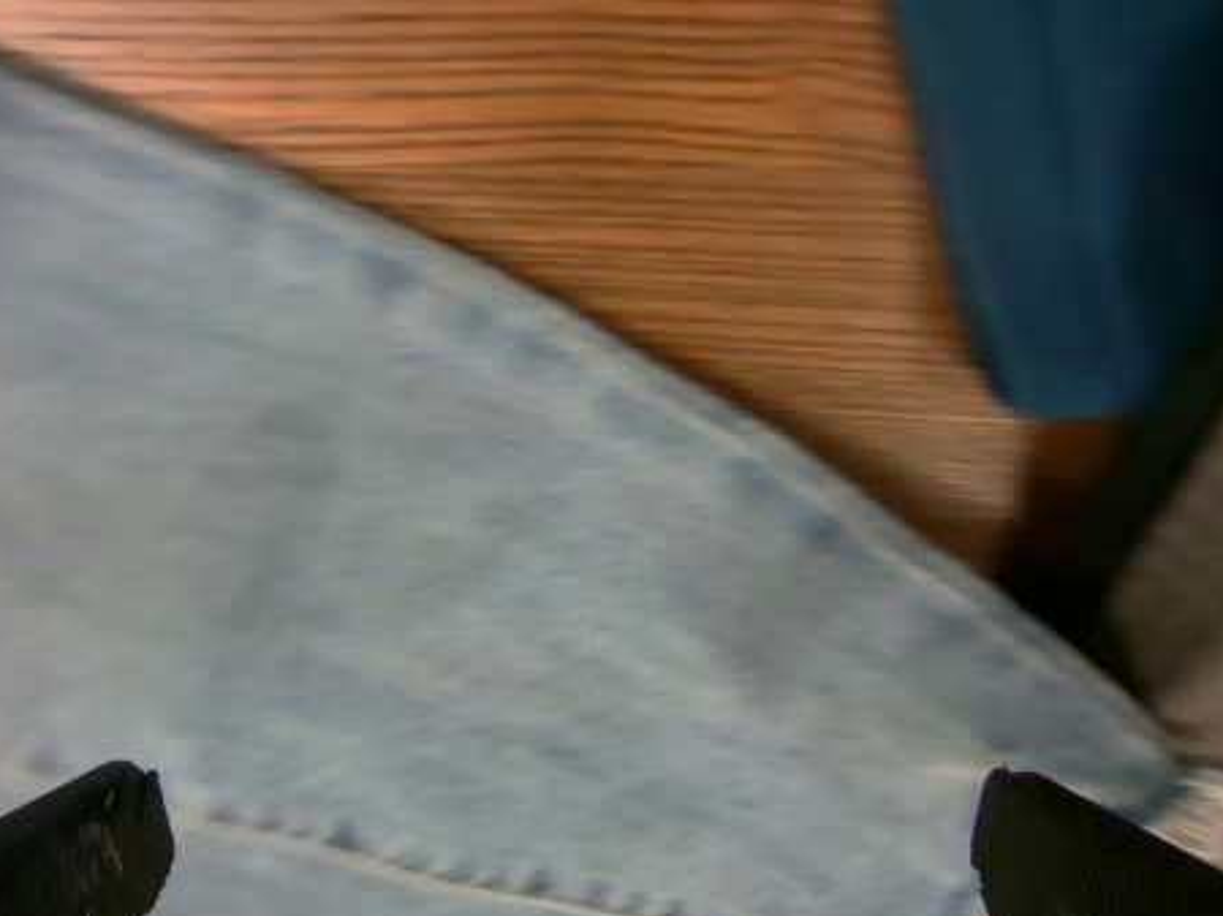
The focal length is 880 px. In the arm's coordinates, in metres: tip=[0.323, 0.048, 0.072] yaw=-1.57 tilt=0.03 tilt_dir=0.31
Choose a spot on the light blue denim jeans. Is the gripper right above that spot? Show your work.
Light blue denim jeans: at (207, 498)
Spot straight below the gripper: (577, 498)
Gap right in the picture: about -0.074 m
Gap up in the picture: about -0.003 m
Picture right, in the arm's axes = (cos(yaw), sin(yaw)) = (cos(-1.57), sin(-1.57)) = (0.001, -1.000)
Picture up, in the arm's axes = (-sin(yaw), cos(yaw)) = (1.000, 0.001)
Move = gap right * picture right + gap up * picture up = -0.074 * (0.001, -1.000) + (-0.003) * (1.000, 0.001) = (-0.003, 0.074) m
Goal = tip + move = (0.323, 0.048) + (-0.003, 0.074) = (0.320, 0.122) m
Distance to move = sqrt((-0.003)^2 + 0.074^2) = 0.074 m
Lined up (within 0.02 m)? 0.074 >= 0.02, so no
